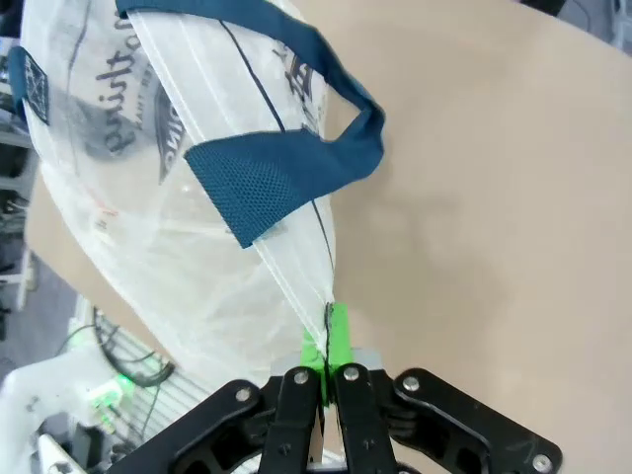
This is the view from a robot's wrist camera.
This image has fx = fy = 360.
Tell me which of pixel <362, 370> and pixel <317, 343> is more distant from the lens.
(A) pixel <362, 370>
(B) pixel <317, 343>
B
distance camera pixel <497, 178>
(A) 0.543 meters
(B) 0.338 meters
B
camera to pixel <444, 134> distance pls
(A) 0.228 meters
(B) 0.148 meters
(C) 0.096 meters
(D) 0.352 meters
D
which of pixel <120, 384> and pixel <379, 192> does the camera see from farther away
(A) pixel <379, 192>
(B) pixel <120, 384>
B
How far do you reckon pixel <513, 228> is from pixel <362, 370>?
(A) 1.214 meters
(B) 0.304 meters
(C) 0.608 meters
B
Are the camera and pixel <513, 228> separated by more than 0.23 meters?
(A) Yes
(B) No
A
